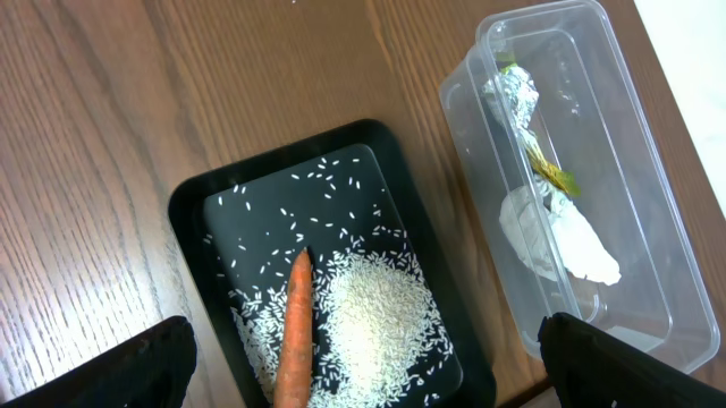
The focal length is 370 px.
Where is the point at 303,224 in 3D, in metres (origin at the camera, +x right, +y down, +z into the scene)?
(-0.053, 0.018, 0.319)

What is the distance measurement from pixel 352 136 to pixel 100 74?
208mm

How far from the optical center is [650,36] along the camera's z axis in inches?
17.90

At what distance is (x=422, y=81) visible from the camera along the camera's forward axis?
36.4cm

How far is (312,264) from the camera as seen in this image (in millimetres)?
316

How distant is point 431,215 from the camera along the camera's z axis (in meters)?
0.350

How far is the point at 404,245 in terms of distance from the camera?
338 millimetres

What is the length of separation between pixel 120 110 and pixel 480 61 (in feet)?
0.941

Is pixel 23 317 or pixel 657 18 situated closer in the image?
pixel 23 317

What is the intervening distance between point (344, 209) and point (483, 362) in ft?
0.596

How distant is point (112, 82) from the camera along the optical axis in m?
0.293

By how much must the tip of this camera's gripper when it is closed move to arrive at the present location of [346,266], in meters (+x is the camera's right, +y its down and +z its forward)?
(-0.015, 0.021, 0.228)

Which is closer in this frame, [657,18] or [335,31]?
[335,31]

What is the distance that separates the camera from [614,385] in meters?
0.070

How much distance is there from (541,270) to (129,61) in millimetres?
375

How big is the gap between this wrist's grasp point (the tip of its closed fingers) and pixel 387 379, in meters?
0.257

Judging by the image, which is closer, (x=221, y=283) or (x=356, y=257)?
(x=221, y=283)

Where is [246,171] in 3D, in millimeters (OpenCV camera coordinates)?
(-96, -27, 300)

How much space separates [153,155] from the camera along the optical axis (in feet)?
0.967

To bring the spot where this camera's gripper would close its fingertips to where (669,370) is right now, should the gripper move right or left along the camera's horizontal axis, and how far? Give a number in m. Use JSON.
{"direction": "right", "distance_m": 0.054}

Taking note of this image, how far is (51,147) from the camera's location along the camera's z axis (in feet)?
0.912

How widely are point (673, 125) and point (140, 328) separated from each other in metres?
0.610

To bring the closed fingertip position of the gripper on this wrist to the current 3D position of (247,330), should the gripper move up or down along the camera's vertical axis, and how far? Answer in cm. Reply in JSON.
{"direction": "down", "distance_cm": 6.9}

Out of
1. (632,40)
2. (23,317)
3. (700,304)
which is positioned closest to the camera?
(23,317)

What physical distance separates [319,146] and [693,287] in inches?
13.39

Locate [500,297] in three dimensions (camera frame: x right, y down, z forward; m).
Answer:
(0.133, 0.091, 0.360)

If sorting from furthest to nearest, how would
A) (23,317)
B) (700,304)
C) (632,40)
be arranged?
(632,40) > (700,304) > (23,317)
